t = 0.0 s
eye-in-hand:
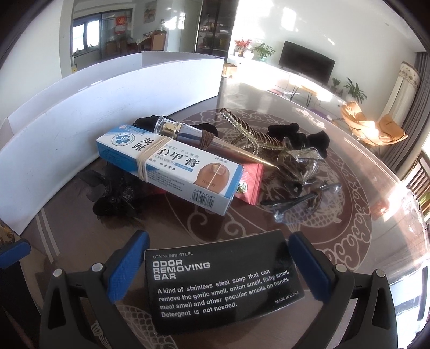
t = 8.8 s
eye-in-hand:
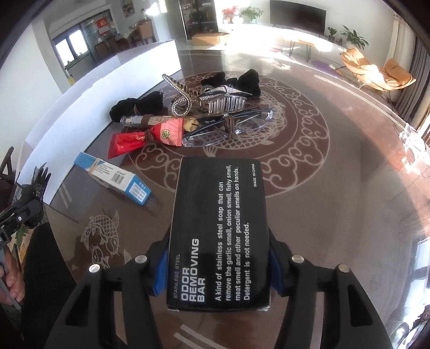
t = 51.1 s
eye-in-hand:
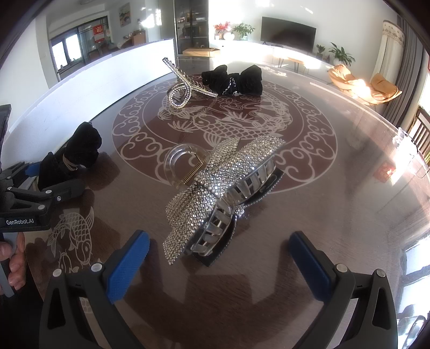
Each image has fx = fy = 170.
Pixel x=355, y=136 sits 200 mm from the camera.
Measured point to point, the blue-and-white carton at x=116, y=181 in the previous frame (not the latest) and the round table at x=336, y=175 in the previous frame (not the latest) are 264 mm apart.
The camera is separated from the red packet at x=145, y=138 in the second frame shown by 211 mm.
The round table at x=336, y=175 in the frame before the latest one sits 175 mm from the camera.
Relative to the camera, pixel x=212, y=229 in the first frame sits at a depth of 140 mm.
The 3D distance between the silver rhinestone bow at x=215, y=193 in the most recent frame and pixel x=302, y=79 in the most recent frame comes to 484 mm.
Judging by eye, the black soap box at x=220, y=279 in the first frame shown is 86 mm from the camera.
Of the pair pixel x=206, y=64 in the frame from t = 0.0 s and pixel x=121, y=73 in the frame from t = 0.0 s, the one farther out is pixel x=206, y=64 in the frame from t = 0.0 s.
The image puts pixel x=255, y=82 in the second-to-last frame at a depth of 228 mm.
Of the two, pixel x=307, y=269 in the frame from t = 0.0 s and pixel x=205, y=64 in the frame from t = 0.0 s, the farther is pixel x=205, y=64 in the frame from t = 0.0 s.
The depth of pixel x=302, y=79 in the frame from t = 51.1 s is 362 mm.
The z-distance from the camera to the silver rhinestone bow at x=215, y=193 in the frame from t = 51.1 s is 85 mm.
